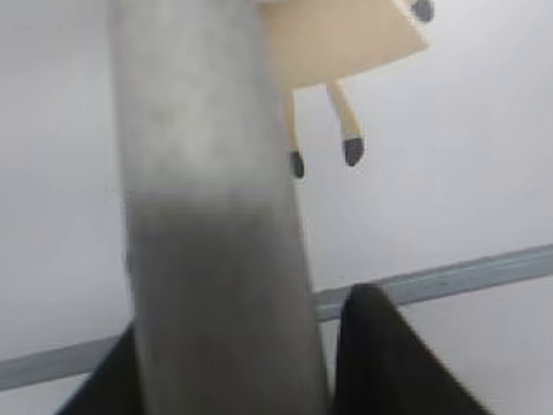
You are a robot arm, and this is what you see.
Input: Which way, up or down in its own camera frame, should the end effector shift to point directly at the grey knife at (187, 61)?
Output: up
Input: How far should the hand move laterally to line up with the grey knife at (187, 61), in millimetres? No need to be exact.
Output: 8 to the left
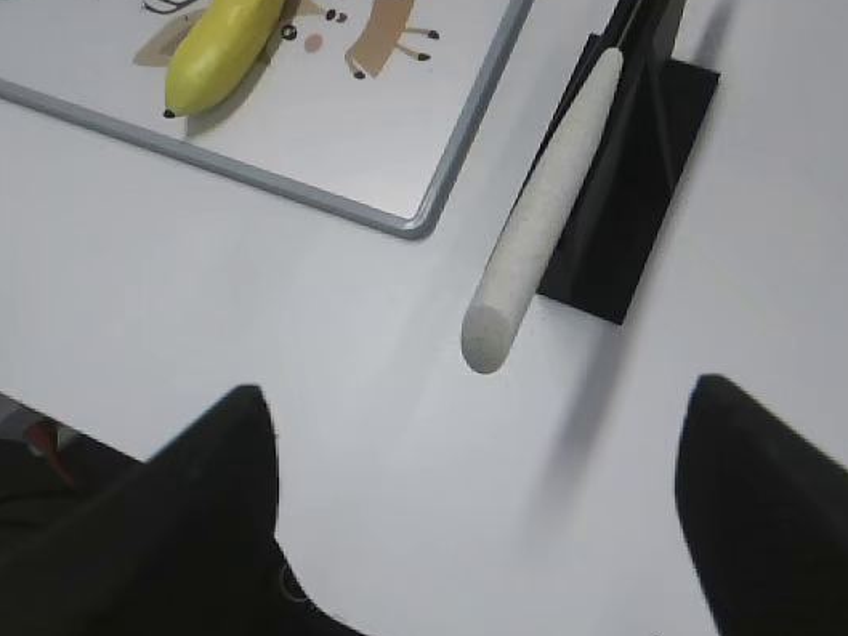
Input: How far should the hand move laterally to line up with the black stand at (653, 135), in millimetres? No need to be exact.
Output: 87 to the right
